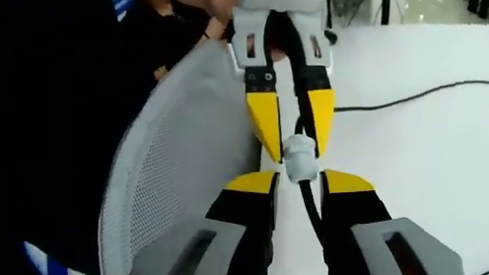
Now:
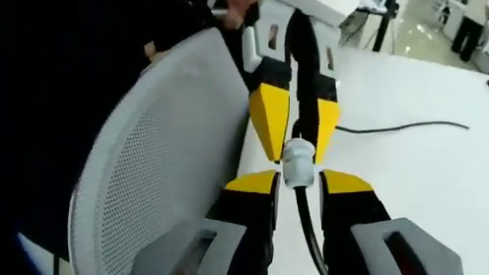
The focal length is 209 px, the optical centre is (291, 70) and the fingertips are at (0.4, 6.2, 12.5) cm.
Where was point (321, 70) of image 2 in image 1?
[308, 61]
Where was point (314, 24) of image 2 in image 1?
[293, 17]
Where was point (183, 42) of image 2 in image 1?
[183, 60]
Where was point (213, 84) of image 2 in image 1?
[223, 89]
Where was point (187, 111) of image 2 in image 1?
[202, 121]
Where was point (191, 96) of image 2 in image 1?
[203, 105]
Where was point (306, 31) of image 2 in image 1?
[287, 27]
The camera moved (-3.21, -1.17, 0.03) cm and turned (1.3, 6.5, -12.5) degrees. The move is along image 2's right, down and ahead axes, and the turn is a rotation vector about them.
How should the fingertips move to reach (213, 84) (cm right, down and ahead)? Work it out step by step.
Match in image 1: (223, 89)
Lens distortion: small
Without the rotation = (223, 89) rotated by (-1.3, -6.5, 12.5) degrees = (192, 76)
Disparity in x = 192 - 213 = -21 px
Pixels from centre = 192 - 291 = -99 px
Depth = (focal length * move right - pixels from centre * move ahead) / disparity = (209 * (-3.21) - (-99) * 0.03) / (-21) = (-670.89 - (-2.97)) / (-21) = -667.92 / (-21) = 31.8 cm
Right of the camera ≈ -12.5 cm
Down from the camera ≈ 2.2 cm
From the fingertips = (right, down, depth) - fingertips = (-12.5, 2.2, 31.8) - (0.4, 6.2, 12.5) = (-12.9, -4.0, 19.3) cm
Is that point where the fingertips would close? no
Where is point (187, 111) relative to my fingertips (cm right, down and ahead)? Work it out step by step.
Match in image 1: (202, 121)
Lens distortion: large, but it has little effect on this depth
Without the rotation = (202, 121) rotated by (-1.3, -6.5, 12.5) degrees = (162, 105)
Disparity in x = 162 - 187 = -25 px
Pixels from centre = 162 - 291 = -129 px
Depth = (focal length * move right - pixels from centre * move ahead) / disparity = (209 * (-3.21) - (-129) * 0.03) / (-25) = (-670.89 - (-3.87)) / (-25) = -667.02 / (-25) = 26.7 cm
Right of the camera ≈ -14.7 cm
Down from the camera ≈ 5.8 cm
From the fingertips = (right, down, depth) - fingertips = (-14.7, 5.8, 26.7) - (0.4, 6.2, 12.5) = (-15.1, -0.4, 14.2) cm
Is that point where the fingertips would close? no
